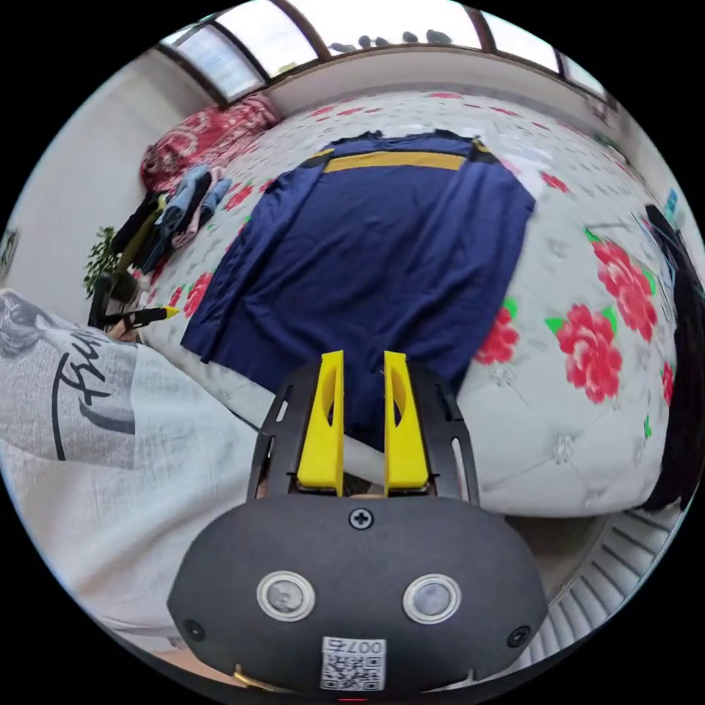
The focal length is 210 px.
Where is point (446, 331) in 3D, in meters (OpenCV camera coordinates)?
(0.093, -0.030, 0.194)

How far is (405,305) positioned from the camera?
21.4 cm

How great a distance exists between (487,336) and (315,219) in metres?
0.32

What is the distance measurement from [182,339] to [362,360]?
0.40 meters

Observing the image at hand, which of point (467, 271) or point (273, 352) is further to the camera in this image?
point (273, 352)

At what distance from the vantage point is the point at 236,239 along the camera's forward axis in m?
0.38

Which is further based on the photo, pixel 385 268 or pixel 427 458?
pixel 385 268

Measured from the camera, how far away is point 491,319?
18.5 centimetres

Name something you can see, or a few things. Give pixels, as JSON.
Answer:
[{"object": "red blanket", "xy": [197, 136]}, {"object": "floral bedspread", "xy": [587, 411]}]

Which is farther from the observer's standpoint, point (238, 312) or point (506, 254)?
point (238, 312)

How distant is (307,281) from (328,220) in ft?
0.40

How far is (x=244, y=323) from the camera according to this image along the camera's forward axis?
28.7 centimetres

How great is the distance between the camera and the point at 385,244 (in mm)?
241

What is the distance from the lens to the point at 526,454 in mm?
147

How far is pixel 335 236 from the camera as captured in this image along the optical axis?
0.897ft

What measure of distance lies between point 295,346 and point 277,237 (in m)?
0.22

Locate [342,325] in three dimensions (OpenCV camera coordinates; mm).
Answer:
(-14, -41, 234)

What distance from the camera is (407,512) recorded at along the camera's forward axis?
1.78 inches
